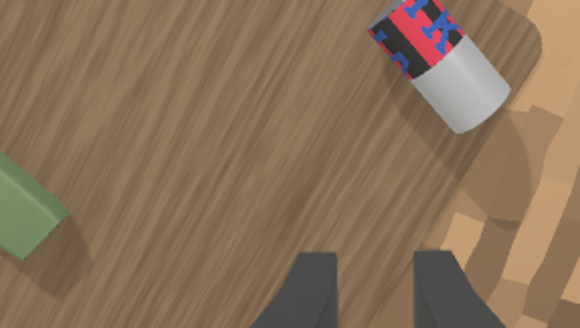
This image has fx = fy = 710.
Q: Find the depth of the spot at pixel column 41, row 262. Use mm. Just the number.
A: 302
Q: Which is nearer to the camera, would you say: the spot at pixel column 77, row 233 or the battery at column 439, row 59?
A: battery at column 439, row 59
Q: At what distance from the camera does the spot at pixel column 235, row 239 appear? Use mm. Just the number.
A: 291
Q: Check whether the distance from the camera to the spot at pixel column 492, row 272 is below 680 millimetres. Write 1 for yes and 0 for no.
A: 1
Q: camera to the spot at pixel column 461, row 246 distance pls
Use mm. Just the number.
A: 284
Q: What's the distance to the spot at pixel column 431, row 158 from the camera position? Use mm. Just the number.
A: 273
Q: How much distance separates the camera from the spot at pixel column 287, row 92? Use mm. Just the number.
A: 271
